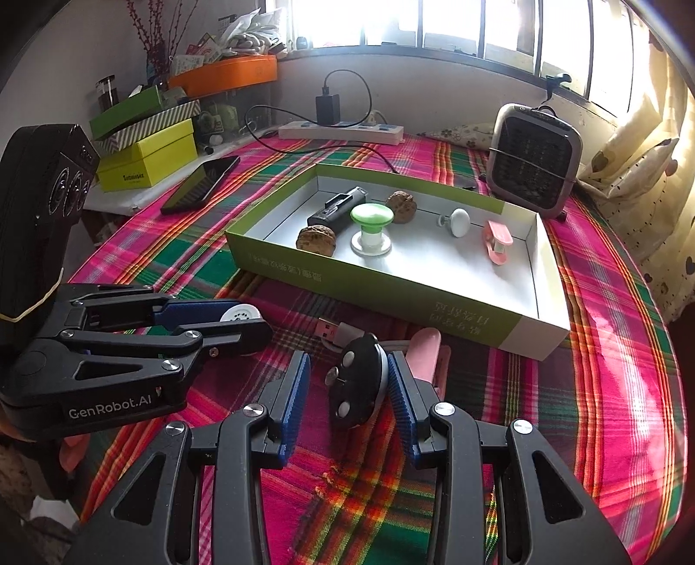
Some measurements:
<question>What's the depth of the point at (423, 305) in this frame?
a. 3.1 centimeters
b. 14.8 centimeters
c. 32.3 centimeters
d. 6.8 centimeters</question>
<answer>b</answer>
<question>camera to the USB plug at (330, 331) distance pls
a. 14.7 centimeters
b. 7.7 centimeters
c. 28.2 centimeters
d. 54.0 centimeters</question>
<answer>a</answer>
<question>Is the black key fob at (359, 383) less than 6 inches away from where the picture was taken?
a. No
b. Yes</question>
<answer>b</answer>
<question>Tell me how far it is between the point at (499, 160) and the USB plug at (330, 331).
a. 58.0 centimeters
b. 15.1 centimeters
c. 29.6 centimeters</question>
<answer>c</answer>
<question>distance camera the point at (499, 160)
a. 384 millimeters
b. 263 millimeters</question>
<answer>b</answer>
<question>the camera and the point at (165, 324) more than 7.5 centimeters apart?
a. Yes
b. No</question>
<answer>a</answer>
